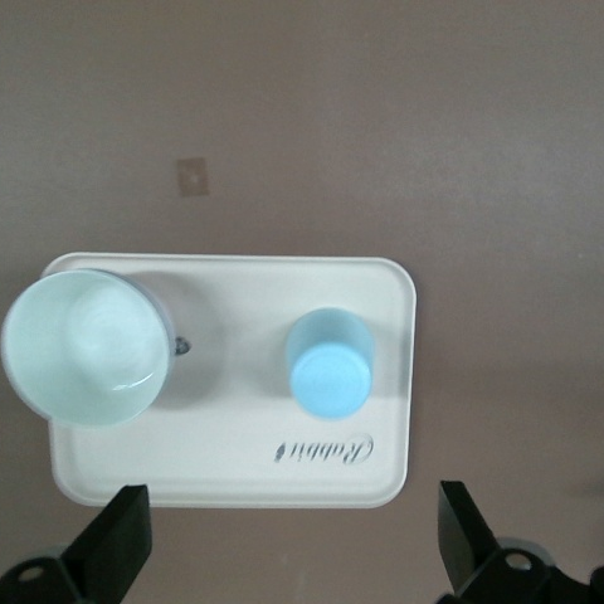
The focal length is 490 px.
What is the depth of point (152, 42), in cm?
37.0
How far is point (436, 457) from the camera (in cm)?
43.5
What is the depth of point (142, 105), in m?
0.38
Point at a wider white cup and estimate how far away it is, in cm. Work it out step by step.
Pixel: (82, 347)
Opposite edges: (1, 348), (174, 348)
Apparent span = 174 - 1 = 173 px
Real span ≈ 12.4 cm
Distance from the camera = focal length · real span / apparent span = 490 · 12.4 / 173 = 35.1 cm
